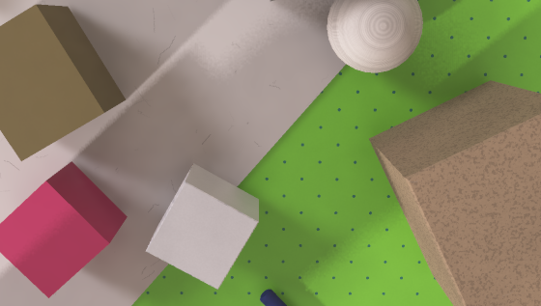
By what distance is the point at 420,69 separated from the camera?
0.294 m

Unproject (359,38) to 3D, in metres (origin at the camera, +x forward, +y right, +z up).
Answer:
(0.252, 0.036, 0.046)

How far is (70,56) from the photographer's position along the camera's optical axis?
24.8 cm

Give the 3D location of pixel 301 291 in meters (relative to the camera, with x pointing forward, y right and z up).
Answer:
(0.316, 0.016, -0.069)

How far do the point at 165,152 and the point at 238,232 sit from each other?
2.25 inches

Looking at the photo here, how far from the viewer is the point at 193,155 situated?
0.299 m

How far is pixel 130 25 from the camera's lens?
0.286 m

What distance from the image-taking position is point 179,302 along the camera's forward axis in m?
0.316

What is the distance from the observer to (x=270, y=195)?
30.5cm

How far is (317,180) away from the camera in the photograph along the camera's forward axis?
0.304 m

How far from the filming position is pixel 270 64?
29.1 centimetres

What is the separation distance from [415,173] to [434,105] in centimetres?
8.2
